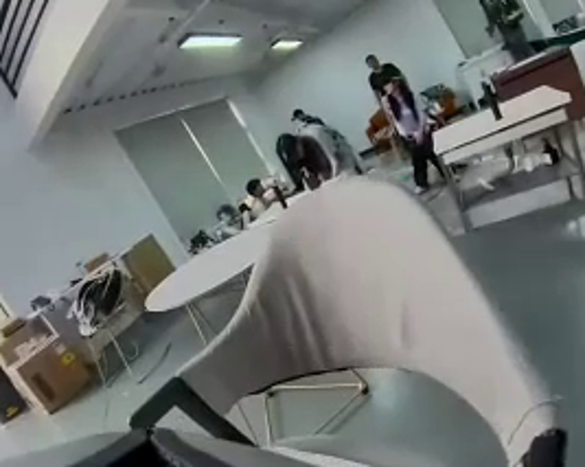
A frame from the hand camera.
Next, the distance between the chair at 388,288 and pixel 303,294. 13 centimeters
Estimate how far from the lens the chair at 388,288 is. 44 centimeters
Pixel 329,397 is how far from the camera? 116 centimeters
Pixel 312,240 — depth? 50 centimeters
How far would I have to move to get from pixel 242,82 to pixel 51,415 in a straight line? 655 centimeters
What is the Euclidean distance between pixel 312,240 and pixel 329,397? 88 centimeters
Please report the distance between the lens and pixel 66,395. 191 centimeters
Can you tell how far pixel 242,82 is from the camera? 651 centimeters
